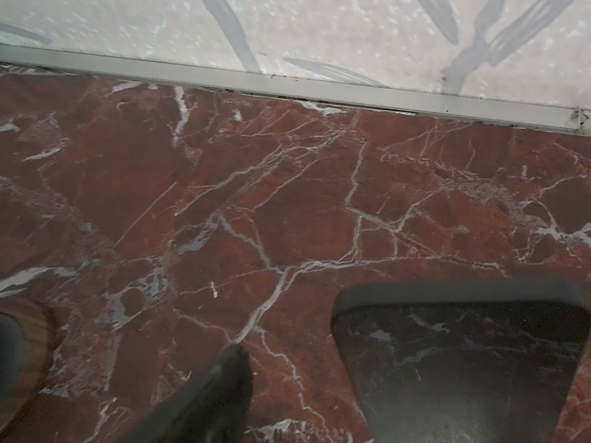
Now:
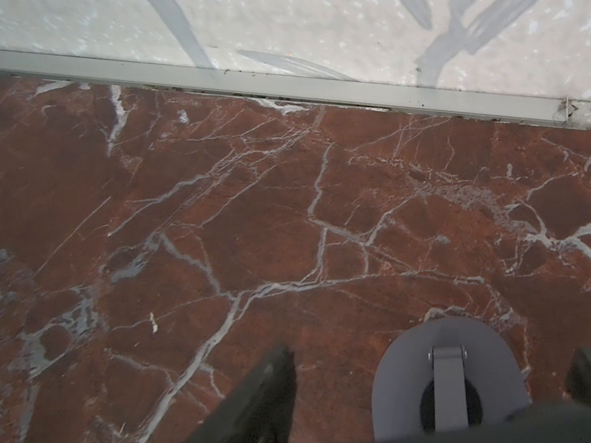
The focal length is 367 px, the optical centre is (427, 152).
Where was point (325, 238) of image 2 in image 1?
[360, 224]
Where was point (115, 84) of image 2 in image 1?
[177, 85]
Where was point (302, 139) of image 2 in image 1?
[340, 138]
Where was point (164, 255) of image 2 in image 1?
[222, 233]
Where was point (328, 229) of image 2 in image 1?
[362, 216]
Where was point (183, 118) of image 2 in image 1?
[237, 117]
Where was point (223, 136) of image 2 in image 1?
[271, 133]
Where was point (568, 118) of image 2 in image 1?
[580, 126]
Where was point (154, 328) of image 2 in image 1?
[214, 294]
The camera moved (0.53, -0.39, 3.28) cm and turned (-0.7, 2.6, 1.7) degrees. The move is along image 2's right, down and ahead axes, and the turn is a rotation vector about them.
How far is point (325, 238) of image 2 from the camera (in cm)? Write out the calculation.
Same point in image 1: (360, 224)
Lens distortion: small
Corrected for the turn = (360, 224) rotated by (0.7, -2.6, -1.7) degrees = (345, 222)
Shift in x = 345 - 325 = 20 px
Pixels from centre = 345 - 427 = -82 px
Depth = (focal length * move right - pixels from centre * move ahead) / shift = (367 * 0.53 - (-82) * 3.28) / 20 = (194.51 - (-268.96)) / 20 = 463.47 / 20 = 23.2 cm
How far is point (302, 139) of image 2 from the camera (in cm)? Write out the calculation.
Same point in image 1: (340, 138)
Lens distortion: small
Corrected for the turn = (340, 138) rotated by (0.7, -2.6, -1.7) degrees = (322, 136)
Shift in x = 322 - 302 = 20 px
Pixels from centre = 322 - 427 = -105 px
Depth = (focal length * move right - pixels from centre * move ahead) / shift = (367 * 0.53 - (-105) * 3.28) / 20 = (194.51 - (-344.4)) / 20 = 538.91 / 20 = 26.9 cm
